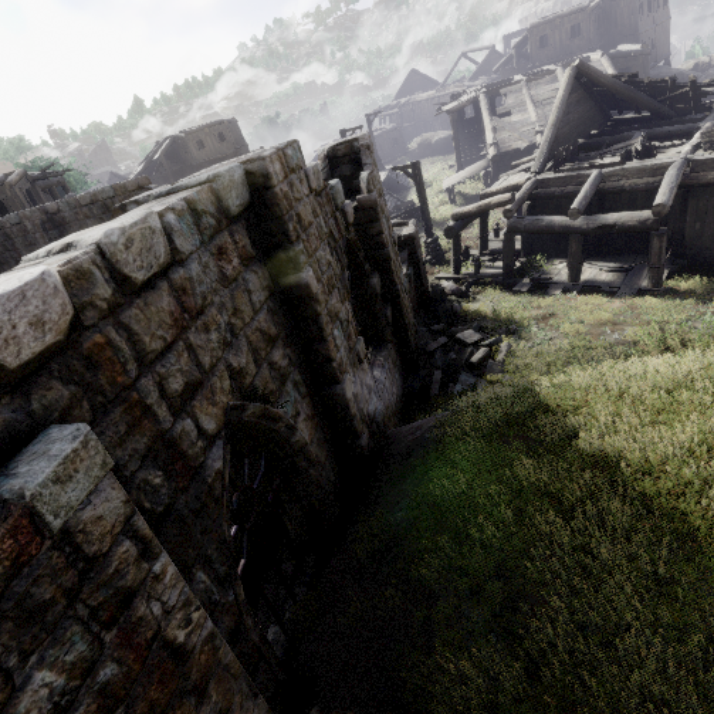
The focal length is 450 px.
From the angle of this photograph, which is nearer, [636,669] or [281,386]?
[636,669]

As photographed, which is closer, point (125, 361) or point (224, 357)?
point (125, 361)

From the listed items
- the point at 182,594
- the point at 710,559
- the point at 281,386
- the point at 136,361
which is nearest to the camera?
the point at 182,594

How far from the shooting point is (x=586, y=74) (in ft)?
60.3

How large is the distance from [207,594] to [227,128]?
48.4m

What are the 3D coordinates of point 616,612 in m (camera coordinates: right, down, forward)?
(1.77, 1.74, 3.44)

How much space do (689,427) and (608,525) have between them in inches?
47.8

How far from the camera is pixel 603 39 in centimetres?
3512

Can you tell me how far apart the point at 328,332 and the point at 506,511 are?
9.35ft

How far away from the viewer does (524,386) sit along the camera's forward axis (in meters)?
6.73

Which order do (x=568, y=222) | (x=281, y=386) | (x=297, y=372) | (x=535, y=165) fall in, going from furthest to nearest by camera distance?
(x=535, y=165) → (x=568, y=222) → (x=297, y=372) → (x=281, y=386)

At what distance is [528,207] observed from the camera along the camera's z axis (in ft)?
58.3

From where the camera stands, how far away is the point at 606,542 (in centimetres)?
374

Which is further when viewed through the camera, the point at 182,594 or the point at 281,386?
the point at 281,386

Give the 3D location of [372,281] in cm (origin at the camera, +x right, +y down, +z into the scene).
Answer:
(32, -169, 996)

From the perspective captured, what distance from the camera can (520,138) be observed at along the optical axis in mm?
26433

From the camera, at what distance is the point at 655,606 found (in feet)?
11.2

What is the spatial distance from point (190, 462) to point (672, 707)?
11.1ft

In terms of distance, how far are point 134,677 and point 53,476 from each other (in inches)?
48.0

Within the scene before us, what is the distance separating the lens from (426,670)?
378cm

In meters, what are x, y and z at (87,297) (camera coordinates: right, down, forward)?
(-1.70, -0.38, 2.71)

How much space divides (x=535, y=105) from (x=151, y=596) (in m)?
32.3

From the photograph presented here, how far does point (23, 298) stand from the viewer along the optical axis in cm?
221
